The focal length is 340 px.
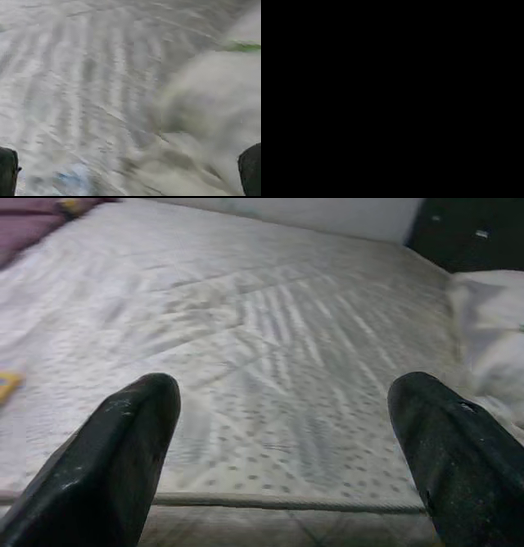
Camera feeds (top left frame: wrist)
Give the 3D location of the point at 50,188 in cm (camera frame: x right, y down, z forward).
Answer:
(-8.6, 9.8, 35.6)

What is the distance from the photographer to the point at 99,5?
0.887 m

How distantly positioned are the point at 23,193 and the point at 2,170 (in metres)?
0.286

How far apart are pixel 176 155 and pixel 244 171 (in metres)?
0.277

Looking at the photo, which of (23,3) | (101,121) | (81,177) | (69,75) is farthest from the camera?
(23,3)

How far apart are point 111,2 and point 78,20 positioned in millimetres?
164

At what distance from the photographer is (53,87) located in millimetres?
536

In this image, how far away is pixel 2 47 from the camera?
64.2cm

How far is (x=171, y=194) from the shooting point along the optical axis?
0.359m

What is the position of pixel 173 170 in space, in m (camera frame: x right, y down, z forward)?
(0.046, 0.080, 0.373)

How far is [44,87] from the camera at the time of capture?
531mm

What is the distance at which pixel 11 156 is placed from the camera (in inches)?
3.61

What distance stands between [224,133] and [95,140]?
0.541ft

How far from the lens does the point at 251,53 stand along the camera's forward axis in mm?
374

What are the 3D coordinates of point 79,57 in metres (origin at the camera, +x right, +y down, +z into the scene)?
(-0.095, -0.073, 0.634)

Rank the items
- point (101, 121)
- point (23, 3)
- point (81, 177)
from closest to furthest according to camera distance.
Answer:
point (81, 177) < point (101, 121) < point (23, 3)

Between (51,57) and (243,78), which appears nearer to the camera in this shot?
(243,78)

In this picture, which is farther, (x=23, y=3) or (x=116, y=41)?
(x=23, y=3)

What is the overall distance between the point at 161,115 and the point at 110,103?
131mm

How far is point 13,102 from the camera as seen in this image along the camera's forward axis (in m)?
0.490

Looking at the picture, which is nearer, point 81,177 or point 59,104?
point 81,177

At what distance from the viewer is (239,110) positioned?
340 mm

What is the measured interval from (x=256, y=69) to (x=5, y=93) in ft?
1.144
